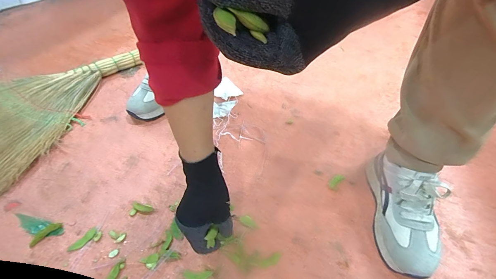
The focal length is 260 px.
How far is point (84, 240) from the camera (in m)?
0.44
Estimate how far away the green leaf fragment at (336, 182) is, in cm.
54.1
